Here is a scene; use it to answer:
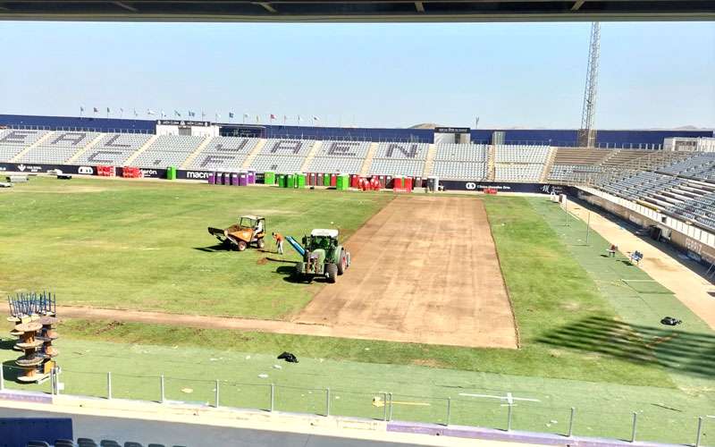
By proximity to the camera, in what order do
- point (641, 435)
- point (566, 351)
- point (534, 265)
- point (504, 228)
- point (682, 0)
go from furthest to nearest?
1. point (504, 228)
2. point (534, 265)
3. point (566, 351)
4. point (641, 435)
5. point (682, 0)

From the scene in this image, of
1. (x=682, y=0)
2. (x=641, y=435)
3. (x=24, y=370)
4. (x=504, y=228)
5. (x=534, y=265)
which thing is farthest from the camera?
(x=504, y=228)

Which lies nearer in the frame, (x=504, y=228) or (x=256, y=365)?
(x=256, y=365)

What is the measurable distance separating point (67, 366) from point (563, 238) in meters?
36.4

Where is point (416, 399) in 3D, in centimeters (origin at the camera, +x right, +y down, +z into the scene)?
(162, 478, 1543)

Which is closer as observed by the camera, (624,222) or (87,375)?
(87,375)

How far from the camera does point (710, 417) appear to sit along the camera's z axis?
14.1 meters

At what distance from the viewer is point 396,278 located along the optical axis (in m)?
29.6

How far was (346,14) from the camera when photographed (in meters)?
11.0

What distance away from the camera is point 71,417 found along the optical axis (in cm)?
1394

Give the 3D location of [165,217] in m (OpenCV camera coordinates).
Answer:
(-16.22, -0.49, 47.94)

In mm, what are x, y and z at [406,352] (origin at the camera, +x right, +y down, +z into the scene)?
(1644, 4359, 19125)

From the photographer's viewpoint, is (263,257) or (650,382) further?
(263,257)

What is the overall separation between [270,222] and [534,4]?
1515 inches

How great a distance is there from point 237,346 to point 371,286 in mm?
9913

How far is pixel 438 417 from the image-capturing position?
14.3m

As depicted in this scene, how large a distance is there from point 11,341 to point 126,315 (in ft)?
13.4

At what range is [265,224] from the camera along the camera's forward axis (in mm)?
45688

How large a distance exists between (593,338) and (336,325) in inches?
377

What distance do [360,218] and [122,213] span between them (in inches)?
821

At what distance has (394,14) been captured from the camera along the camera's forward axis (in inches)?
432

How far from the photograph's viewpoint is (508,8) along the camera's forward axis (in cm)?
1045

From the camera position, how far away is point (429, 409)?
1474 cm
